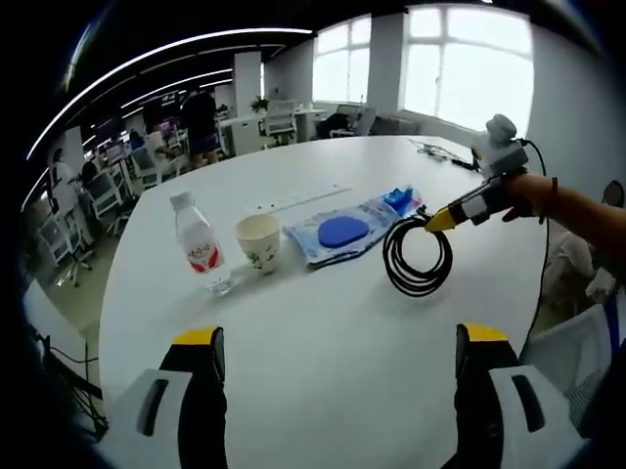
> For the paper cup at <257, 230> and the plastic bottle at <199, 243>, which is farther from the camera? Answer in a sentence.
Out of the paper cup at <257, 230> and the plastic bottle at <199, 243>, the one further from the camera is the paper cup.
> Estimate the actual length of the paper cup at <257, 230>. Roughly is fine. Answer in a sentence.
Physically, the paper cup at <257, 230> is about 9 centimetres in length.
